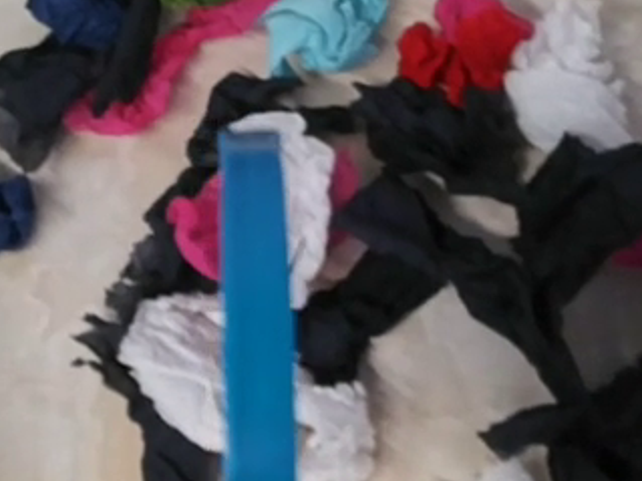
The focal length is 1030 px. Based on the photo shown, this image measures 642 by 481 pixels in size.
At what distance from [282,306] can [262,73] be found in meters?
0.24

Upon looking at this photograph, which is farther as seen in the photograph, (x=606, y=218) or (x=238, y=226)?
(x=606, y=218)

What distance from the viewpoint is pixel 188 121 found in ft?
1.13

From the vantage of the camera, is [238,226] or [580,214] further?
[580,214]

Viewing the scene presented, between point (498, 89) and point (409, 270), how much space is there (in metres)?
0.06

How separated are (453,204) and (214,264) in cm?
7.9

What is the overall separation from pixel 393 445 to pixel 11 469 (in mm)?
121

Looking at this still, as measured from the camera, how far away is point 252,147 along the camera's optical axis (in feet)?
0.45

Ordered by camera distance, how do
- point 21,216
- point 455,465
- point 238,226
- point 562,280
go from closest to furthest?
point 238,226, point 562,280, point 455,465, point 21,216

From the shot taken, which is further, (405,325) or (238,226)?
(405,325)

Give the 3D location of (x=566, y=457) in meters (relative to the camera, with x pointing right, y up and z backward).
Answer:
(0.065, -0.057, -0.267)

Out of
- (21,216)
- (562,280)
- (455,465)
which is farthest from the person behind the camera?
(21,216)

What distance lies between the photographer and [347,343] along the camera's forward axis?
0.970 feet

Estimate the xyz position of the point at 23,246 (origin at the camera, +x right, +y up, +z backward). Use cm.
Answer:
(-10.1, -0.2, -34.0)

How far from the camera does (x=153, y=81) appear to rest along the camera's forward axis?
340 millimetres

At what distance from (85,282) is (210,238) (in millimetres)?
67

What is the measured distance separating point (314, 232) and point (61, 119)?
0.358 ft

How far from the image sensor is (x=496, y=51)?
1.020ft

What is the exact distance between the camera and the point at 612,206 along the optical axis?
26.5cm

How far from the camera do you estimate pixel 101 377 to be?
12.45 inches

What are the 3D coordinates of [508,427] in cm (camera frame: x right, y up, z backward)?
(4.9, -4.9, -26.4)

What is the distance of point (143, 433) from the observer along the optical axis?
0.30 m

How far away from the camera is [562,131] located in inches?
11.82
